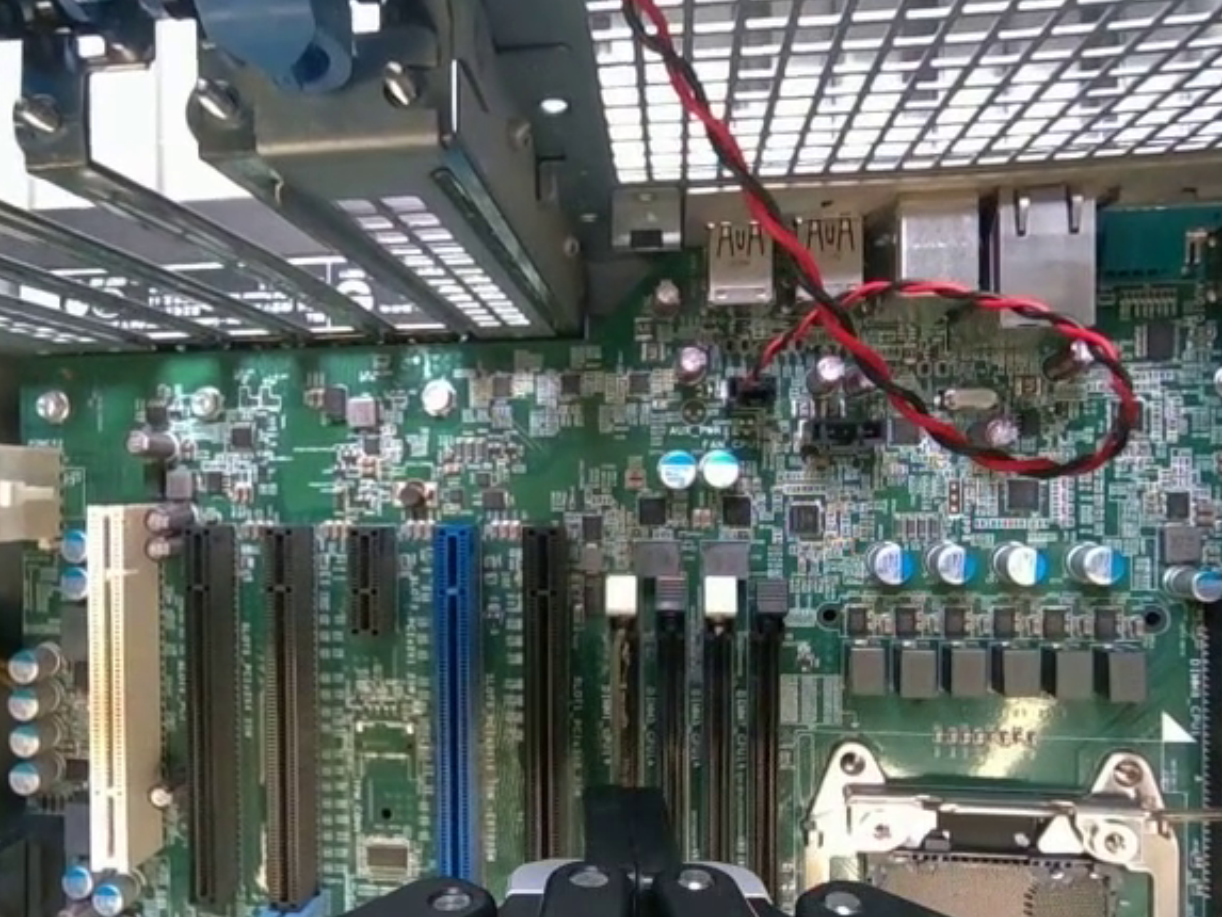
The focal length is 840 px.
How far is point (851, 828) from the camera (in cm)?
18.1
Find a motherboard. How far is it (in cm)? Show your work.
Location: (372, 602)
Edges: (26, 615), (1203, 615)
Size in pixels = 1203 - 26 = 1177 px
Physical size ≈ 27.5 cm
Depth = focal length × physical size / size in pixels = 840 × 27.5 / 1177 = 19.6 cm
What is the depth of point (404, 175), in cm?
9.2
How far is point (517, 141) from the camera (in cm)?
11.4
